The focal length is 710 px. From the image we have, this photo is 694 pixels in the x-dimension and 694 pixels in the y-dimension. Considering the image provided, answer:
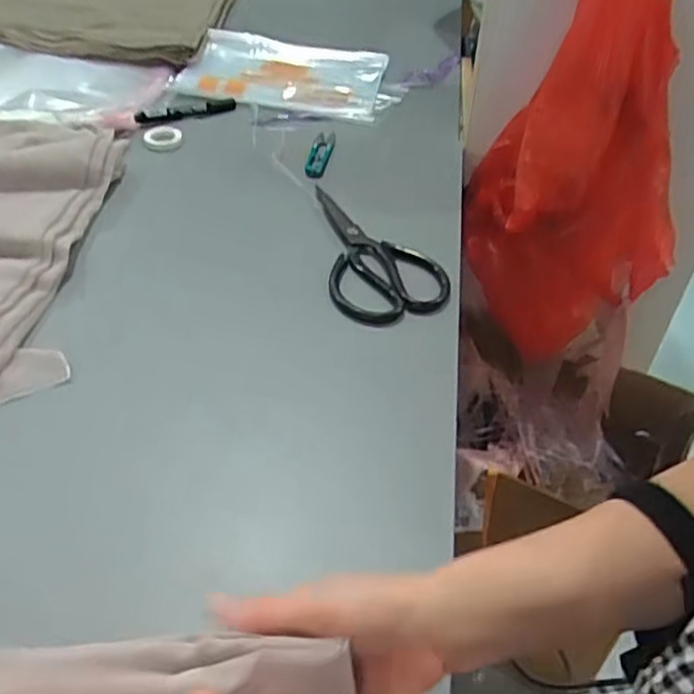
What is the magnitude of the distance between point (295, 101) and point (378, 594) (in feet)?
2.66

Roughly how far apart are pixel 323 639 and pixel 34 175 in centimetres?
64.7

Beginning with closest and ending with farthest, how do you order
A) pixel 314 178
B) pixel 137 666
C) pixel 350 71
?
1. pixel 137 666
2. pixel 314 178
3. pixel 350 71

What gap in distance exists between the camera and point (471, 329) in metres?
1.03

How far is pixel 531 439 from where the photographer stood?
1015 mm

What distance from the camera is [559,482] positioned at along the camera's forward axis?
3.302 feet

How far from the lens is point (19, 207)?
28.69 inches

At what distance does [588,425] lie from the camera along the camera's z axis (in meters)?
1.07

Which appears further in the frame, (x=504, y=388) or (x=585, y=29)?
(x=504, y=388)

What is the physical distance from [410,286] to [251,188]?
255mm

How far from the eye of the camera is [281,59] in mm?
1070

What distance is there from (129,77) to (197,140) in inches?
7.40

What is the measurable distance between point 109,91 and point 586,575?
92.4 cm

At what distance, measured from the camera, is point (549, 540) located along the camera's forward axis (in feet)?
1.25

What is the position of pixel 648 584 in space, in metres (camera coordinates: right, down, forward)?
(0.156, 0.123, 0.365)

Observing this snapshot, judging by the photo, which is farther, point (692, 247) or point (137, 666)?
point (692, 247)

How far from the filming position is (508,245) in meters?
0.92

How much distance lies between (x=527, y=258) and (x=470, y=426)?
0.26m

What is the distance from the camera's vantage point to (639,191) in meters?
0.90

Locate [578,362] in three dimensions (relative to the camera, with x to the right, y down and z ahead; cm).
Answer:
(33.9, 2.2, 103.1)

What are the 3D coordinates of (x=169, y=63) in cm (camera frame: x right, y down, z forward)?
(-26.4, -42.2, 104.9)

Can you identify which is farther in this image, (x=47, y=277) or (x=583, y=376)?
(x=583, y=376)

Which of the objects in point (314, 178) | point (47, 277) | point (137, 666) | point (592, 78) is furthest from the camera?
point (592, 78)
